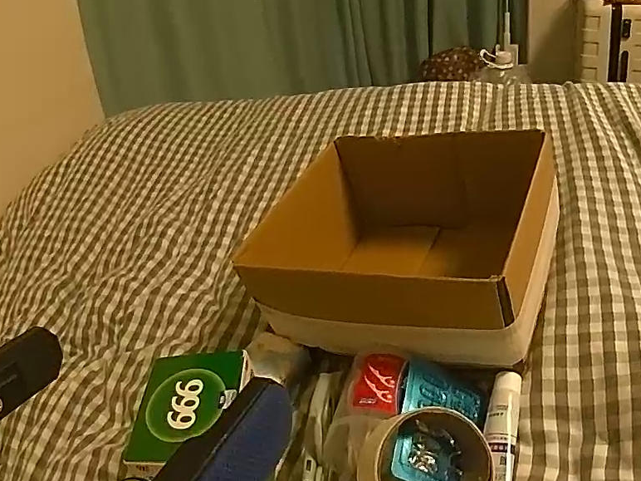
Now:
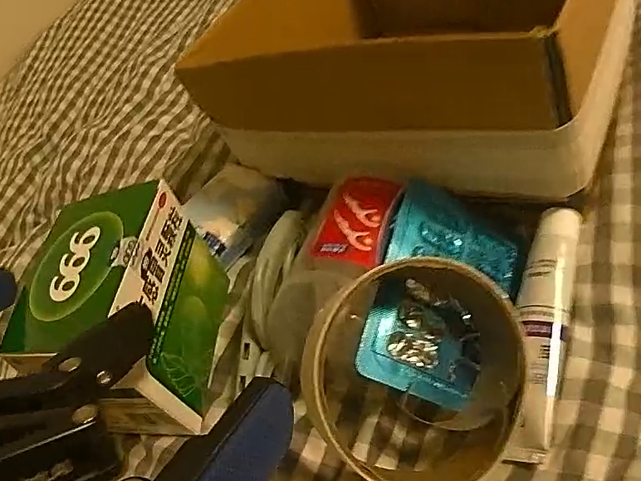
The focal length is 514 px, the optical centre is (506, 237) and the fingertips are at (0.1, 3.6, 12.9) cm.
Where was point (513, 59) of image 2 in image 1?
[477, 293]
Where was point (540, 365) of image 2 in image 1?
[500, 469]
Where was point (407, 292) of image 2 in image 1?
[416, 428]
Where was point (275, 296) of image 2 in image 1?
[326, 430]
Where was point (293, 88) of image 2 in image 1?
[332, 296]
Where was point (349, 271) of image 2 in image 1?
[378, 415]
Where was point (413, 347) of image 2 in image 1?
[421, 460]
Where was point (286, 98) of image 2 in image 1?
[325, 301]
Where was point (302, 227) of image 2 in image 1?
[339, 385]
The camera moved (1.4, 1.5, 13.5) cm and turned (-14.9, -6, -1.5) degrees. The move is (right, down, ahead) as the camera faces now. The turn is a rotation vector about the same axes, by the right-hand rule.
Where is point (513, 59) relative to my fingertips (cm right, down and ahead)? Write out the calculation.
In image 1: (477, 293)
Lens distortion: too large to triangulate
Estimated depth: about 17.1 cm
Right of the camera: about 0.2 cm
Down from the camera: about -6.2 cm
From the fingertips = (right, down, depth) - fingertips = (0.2, -6.2, 17.1) - (0.1, 3.6, 12.9) = (0.1, -9.8, 4.2) cm
Between the fingers? no
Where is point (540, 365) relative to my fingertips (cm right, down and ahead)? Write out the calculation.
In image 1: (500, 469)
Lens distortion: too large to triangulate
Estimated depth: about 19.8 cm
Right of the camera: about 1.3 cm
Down from the camera: about 5.1 cm
From the fingertips = (right, down, depth) - fingertips = (1.3, 5.1, 19.8) - (0.1, 3.6, 12.9) = (1.2, 1.5, 6.9) cm
Between the fingers? no
